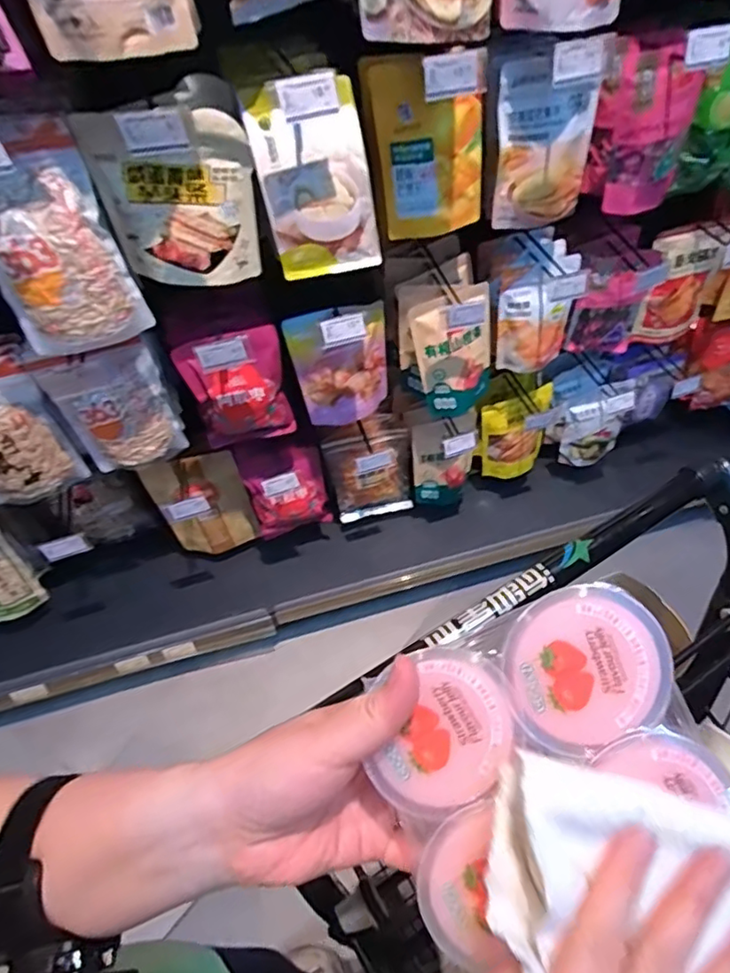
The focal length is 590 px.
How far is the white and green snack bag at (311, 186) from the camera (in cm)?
82.6
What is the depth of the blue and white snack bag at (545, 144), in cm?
92.0
